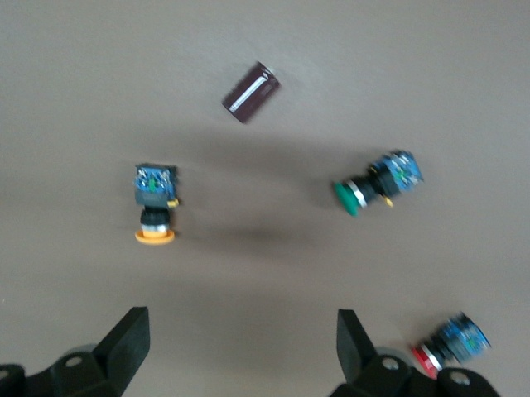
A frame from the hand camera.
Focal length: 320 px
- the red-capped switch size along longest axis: 8 cm
